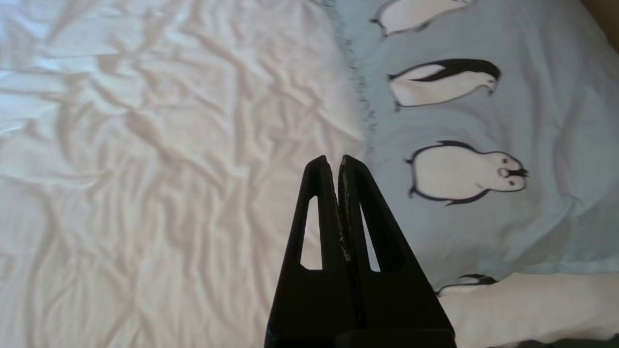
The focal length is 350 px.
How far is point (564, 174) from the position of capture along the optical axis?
0.339 m

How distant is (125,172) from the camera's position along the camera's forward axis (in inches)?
22.64

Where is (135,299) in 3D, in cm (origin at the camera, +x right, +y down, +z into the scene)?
(-25.0, 18.0, 49.1)

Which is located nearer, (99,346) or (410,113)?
(410,113)

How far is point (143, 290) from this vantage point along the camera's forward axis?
0.493 metres

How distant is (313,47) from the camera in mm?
636

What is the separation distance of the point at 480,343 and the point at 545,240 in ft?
0.592

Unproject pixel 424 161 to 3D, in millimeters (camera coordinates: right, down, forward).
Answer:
(128, -14, 384)

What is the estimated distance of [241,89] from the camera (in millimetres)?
615

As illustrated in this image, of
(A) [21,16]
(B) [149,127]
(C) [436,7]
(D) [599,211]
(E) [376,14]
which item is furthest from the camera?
(A) [21,16]

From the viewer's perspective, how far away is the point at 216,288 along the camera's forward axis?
0.479 m

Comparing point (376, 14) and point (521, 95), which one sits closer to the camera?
point (521, 95)

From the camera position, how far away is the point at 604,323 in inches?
16.50

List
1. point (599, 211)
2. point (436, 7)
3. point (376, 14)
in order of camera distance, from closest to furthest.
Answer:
point (599, 211) < point (436, 7) < point (376, 14)

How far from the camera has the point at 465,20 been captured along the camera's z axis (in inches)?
16.31

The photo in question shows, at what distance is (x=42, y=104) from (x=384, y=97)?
2.127 ft

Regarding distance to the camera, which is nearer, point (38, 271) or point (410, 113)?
point (410, 113)

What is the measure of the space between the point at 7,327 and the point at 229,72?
0.522m

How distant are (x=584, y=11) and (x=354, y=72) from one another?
289 mm

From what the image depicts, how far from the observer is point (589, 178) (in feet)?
1.097

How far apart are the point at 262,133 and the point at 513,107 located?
1.176ft

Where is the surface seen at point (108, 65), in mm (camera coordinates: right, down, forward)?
(-397, -214, 686)

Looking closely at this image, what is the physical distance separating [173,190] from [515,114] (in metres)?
0.477
